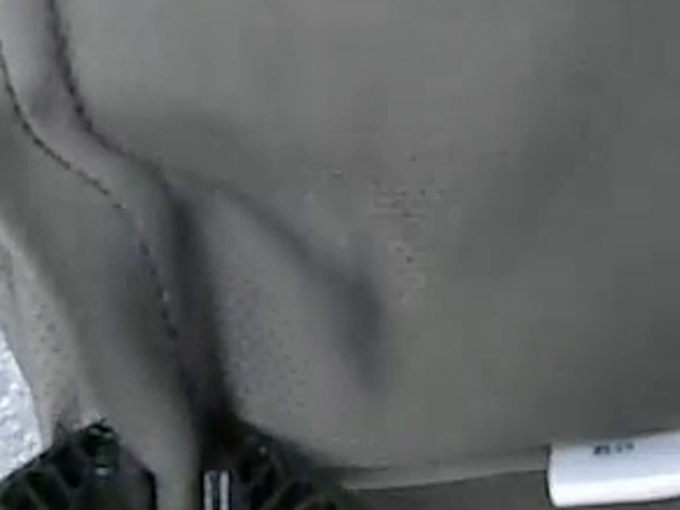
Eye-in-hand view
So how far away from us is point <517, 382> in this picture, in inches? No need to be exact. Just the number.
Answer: 5
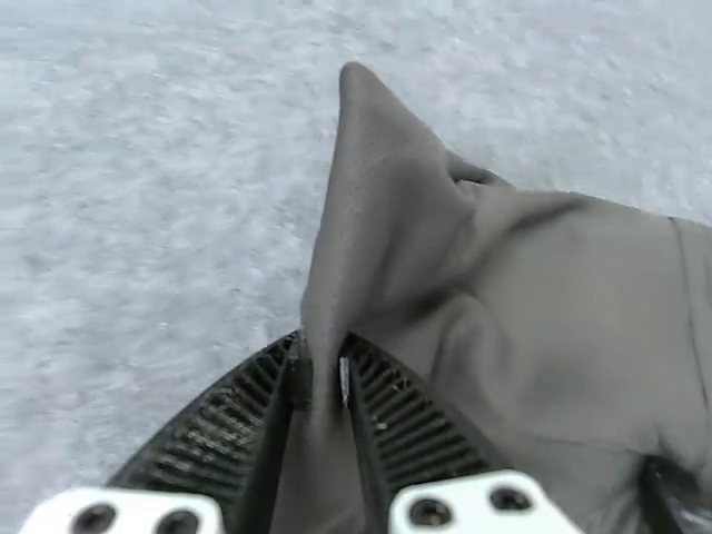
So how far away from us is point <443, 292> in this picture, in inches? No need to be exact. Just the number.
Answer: 7
